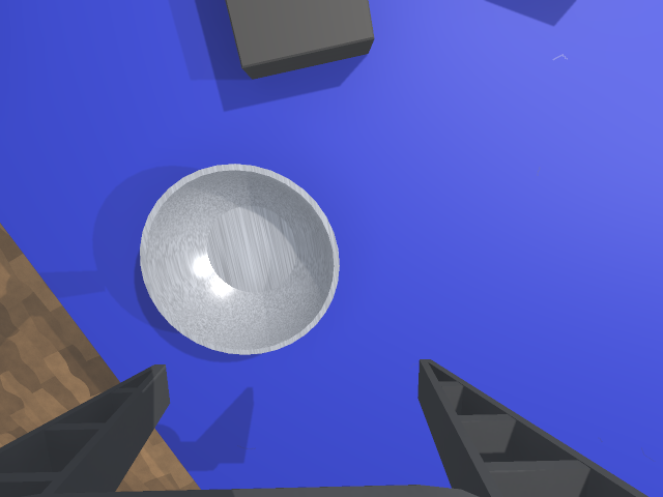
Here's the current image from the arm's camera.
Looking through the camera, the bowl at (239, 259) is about 0.228 meters away.
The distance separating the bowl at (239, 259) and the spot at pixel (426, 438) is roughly 0.184 meters.
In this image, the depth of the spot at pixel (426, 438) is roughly 0.266 meters.
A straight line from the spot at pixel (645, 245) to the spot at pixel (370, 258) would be 0.174 meters long.
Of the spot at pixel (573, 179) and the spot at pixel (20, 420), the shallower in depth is the spot at pixel (573, 179).
